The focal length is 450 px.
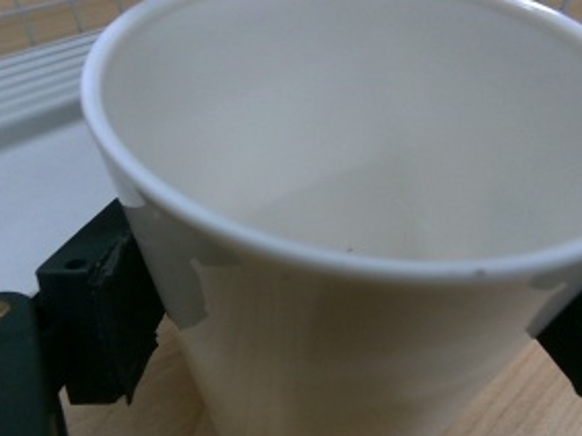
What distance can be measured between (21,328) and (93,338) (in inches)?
0.42

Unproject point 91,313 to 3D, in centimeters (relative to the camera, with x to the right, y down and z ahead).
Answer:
(-3.1, 1.5, 7.1)

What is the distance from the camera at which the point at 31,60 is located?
228 millimetres

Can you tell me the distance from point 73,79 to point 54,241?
0.10 m

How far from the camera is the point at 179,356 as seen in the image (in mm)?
138

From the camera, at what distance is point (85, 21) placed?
29.4 cm

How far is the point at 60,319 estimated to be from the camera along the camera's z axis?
72mm

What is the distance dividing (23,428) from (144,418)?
0.272 feet

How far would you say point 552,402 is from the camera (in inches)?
5.18

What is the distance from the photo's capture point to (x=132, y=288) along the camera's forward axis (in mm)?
78

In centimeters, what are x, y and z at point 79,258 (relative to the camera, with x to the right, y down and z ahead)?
(-3.4, 0.6, 7.3)

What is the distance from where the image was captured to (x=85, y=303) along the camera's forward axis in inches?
2.75

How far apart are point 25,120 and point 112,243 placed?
0.493 feet

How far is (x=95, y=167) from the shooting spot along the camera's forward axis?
0.17m

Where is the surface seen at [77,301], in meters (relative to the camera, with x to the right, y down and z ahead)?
(-0.033, 0.013, 0.070)

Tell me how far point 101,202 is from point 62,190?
16 mm

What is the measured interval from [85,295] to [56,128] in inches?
5.74

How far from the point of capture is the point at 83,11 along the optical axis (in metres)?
0.30
